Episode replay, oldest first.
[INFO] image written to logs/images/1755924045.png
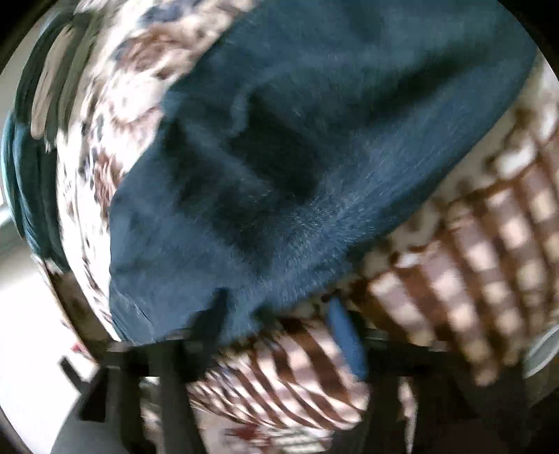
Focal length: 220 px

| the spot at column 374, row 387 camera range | 0.050 meters |
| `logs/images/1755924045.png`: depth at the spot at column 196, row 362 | 0.068 meters |
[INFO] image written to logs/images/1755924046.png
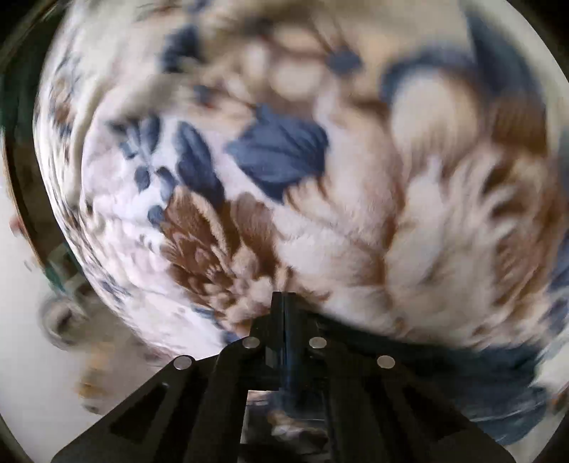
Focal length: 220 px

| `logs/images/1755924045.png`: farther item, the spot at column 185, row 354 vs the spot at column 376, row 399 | the spot at column 185, row 354 |
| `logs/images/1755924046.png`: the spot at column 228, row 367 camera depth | 0.065 meters |
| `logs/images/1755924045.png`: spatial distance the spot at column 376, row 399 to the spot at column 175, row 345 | 0.075 meters |
